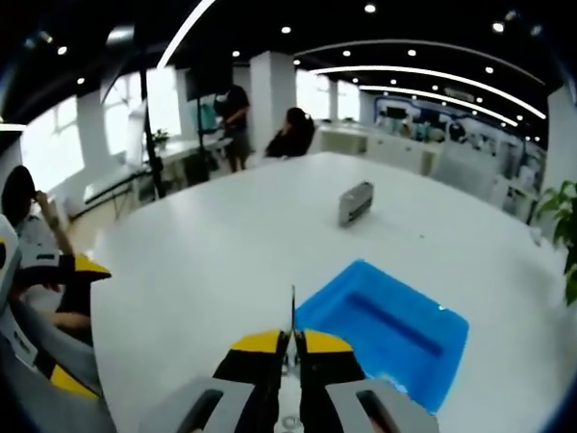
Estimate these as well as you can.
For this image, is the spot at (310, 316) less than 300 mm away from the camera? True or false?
true

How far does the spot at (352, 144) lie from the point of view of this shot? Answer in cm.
It's about 323.3 cm away.

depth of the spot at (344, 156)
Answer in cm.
The camera is 102.9 cm from the spot at (344, 156).

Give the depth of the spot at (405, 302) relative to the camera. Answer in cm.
Its depth is about 19.9 cm.

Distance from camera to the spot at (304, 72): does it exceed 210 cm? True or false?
true

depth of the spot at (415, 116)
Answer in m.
Somewhere near 3.925 m.

